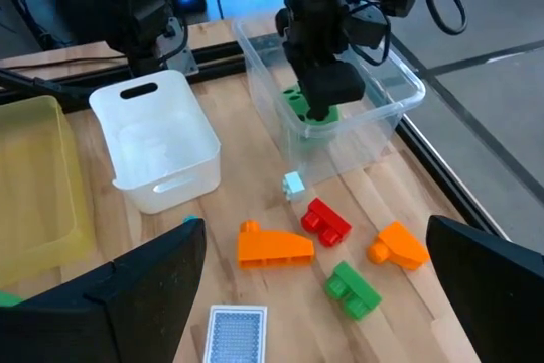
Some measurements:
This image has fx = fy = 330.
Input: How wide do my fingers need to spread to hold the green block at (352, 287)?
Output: around 6.2 cm
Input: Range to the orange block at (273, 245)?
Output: around 41.0 cm
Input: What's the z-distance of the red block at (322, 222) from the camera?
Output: around 44.0 cm
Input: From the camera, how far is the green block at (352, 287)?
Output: around 38.8 cm
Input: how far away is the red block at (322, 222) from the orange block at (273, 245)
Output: around 7.5 cm
